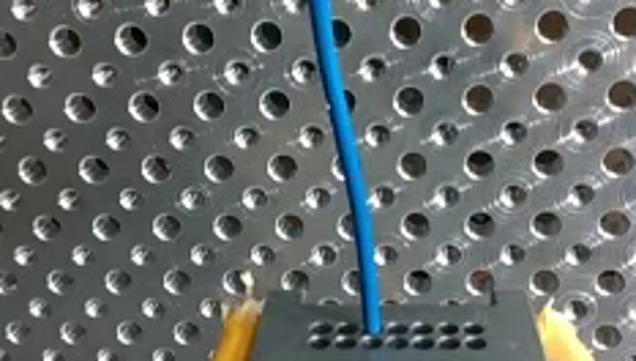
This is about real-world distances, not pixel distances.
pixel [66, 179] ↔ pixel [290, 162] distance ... 7.2 centimeters
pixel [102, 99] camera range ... 25.6 centimeters
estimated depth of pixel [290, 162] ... 25.8 centimeters
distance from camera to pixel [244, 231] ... 26.5 centimeters
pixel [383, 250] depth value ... 26.2 centimeters
